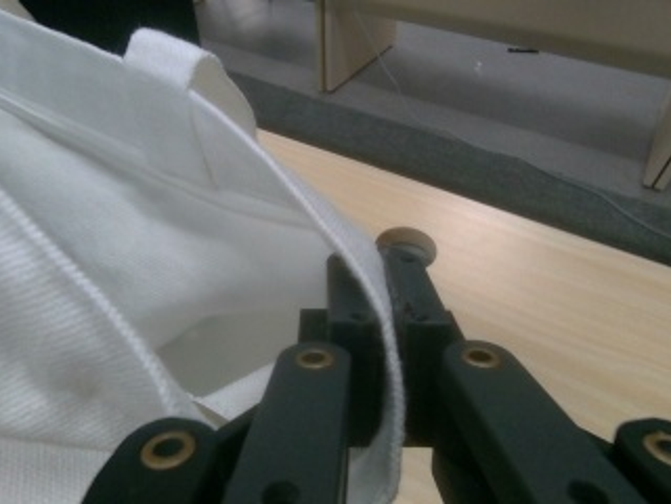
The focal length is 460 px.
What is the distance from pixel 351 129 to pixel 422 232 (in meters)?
1.33

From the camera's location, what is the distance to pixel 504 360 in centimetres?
6.9

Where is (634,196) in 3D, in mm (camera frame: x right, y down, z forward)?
(913, -170, 1403)

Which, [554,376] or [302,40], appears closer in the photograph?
[554,376]

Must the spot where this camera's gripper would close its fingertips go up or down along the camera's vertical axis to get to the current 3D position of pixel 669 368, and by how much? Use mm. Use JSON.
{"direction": "down", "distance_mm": 69}

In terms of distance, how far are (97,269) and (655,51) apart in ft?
4.88

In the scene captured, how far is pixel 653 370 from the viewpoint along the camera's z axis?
0.30m

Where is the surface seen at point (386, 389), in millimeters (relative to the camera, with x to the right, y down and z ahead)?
(9, 24, 79)

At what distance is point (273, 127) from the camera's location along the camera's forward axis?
163.6 centimetres

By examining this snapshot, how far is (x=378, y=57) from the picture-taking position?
2022 millimetres

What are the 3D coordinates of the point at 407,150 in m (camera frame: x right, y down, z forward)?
(0.246, -0.347, 1.560)

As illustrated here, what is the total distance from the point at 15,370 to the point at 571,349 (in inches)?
12.16

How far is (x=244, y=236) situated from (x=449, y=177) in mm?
1397

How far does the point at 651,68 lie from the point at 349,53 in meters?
1.01

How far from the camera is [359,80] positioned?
187.7 centimetres

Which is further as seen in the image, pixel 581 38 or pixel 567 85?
pixel 567 85

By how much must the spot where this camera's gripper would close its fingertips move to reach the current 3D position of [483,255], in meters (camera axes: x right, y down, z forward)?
(0.111, -0.004, 0.252)

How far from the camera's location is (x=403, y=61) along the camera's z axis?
199.8 centimetres

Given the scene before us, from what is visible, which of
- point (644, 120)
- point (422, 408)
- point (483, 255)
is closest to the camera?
point (422, 408)

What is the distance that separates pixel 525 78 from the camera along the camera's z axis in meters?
1.91

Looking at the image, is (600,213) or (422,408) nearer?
(422,408)

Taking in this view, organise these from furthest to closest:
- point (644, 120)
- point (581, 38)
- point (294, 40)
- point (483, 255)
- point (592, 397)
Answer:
point (294, 40) > point (644, 120) > point (581, 38) > point (483, 255) > point (592, 397)

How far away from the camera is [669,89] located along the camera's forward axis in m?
1.81

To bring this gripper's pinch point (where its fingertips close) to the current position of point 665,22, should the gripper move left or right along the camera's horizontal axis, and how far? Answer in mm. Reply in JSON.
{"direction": "right", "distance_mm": 818}

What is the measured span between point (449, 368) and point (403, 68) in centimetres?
207.3

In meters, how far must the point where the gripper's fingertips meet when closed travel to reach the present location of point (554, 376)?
0.24

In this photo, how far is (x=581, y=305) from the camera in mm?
332
